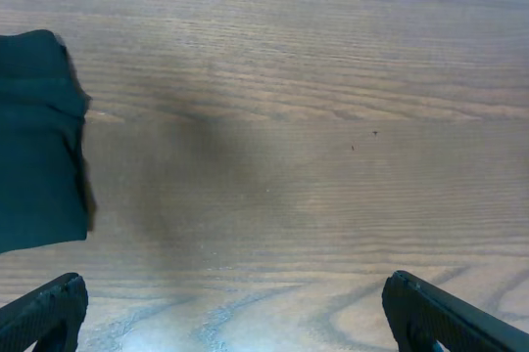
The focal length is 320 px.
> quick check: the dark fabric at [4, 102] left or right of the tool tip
left
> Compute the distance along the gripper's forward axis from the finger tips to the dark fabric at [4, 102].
approximately 21.1cm
